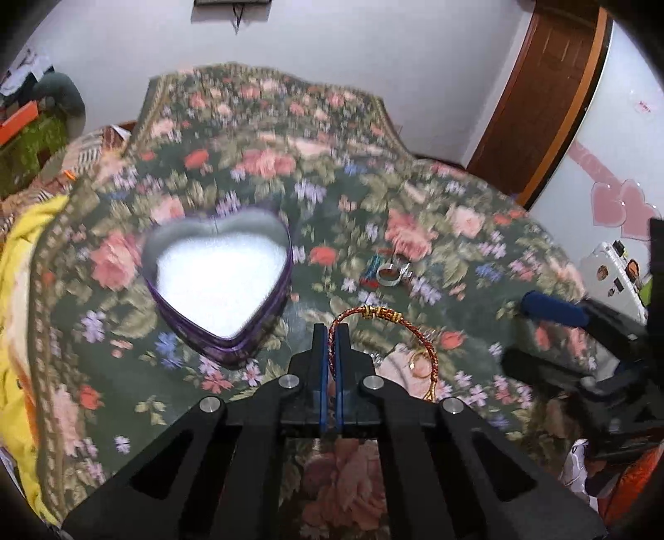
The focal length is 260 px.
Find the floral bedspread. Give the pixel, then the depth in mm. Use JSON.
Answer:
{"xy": [257, 166], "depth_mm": 226}

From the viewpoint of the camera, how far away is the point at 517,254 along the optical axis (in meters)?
0.196

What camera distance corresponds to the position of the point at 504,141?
1.520 metres

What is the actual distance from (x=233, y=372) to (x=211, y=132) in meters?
0.507

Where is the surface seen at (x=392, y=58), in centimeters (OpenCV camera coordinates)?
(37.6, -132.3, 117.5)

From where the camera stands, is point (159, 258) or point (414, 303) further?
point (414, 303)

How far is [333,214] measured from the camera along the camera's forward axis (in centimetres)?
22.3

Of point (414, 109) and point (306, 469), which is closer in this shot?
point (306, 469)

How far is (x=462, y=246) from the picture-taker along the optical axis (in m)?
0.228

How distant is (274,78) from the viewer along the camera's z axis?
611 millimetres

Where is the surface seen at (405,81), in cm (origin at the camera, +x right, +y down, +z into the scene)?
(48.8, -125.4, 133.3)

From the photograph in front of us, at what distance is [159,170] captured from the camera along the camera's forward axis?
8.49 inches

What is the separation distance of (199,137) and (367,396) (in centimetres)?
54.0

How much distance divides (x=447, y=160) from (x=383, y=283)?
2318mm

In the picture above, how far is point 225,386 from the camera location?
0.400 ft

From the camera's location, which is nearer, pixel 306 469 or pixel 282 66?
pixel 306 469

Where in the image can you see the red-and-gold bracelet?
(384, 314)

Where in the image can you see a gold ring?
[419,362]

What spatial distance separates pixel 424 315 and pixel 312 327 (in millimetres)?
93

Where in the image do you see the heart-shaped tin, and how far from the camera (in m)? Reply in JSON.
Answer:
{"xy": [220, 283], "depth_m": 0.140}

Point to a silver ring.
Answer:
(390, 276)

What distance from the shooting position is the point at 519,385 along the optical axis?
14.3 cm
